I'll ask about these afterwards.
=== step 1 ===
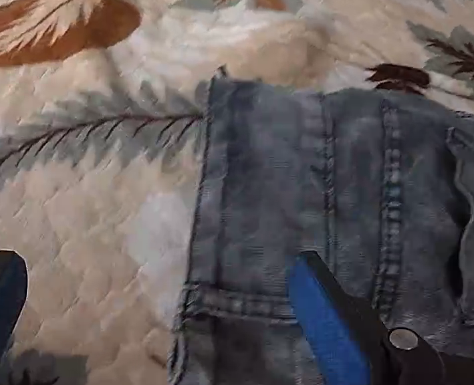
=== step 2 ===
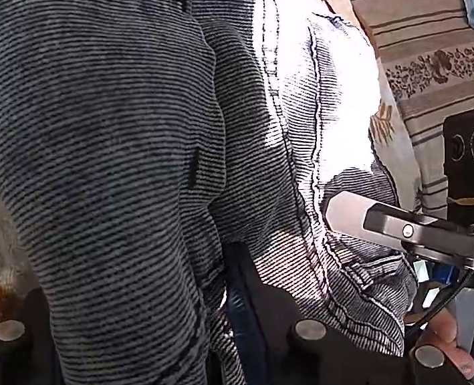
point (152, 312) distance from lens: 3 inches.
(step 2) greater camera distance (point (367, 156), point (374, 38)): Point (374, 38).
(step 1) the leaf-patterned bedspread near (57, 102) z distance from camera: 9 inches.
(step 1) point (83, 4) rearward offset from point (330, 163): 3 inches.
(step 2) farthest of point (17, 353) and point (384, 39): Point (384, 39).
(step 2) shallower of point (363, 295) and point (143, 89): Point (143, 89).
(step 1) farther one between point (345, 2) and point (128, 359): Point (345, 2).
